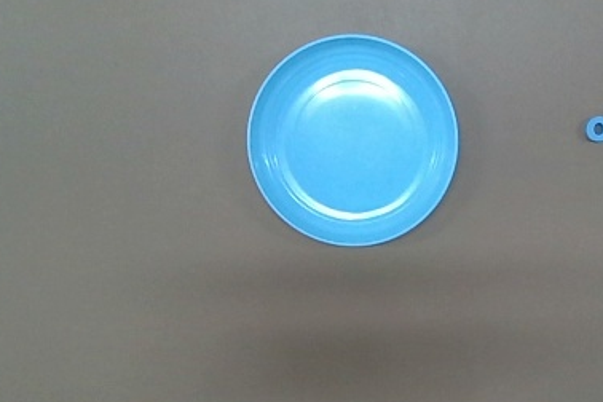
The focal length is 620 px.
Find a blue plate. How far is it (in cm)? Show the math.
Position in the image: (354, 131)
Edge pixels: (248, 140), (457, 140)
Span in pixels = 457 - 248 = 209 px
Physical span: about 19.5 cm
Distance from the camera = focal length * physical span / span in pixels = 620 * 19.5 / 209 = 57.8 cm
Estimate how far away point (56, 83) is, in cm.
58.8
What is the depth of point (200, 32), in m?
0.583
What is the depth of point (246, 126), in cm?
59.6
